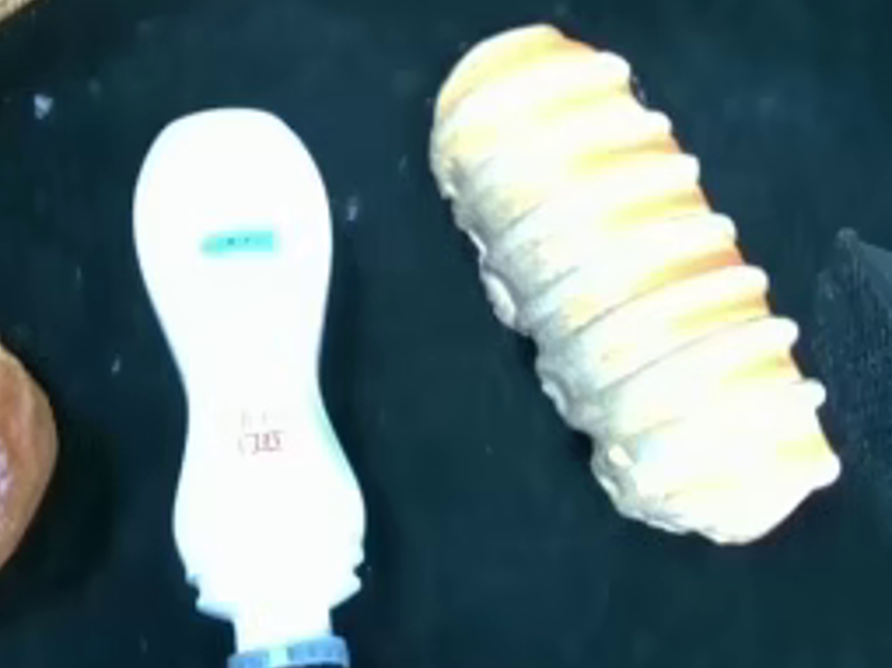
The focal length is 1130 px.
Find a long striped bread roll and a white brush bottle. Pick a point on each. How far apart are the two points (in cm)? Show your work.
Long striped bread roll: pixel (620, 281), depth ~ 27.6 cm
White brush bottle: pixel (232, 201), depth ~ 27.3 cm
Difference in the image plane ~ 9.6 cm
Depth difference = 27.6 - 27.3 = 0.3 cm
Total distance = sqrt(difference in the image plane**2 + depth difference**2) = sqrt(9.6**2 + 0.3**2) = 9.6 cm
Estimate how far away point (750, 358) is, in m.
0.27
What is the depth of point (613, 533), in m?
0.28
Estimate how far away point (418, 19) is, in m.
0.34
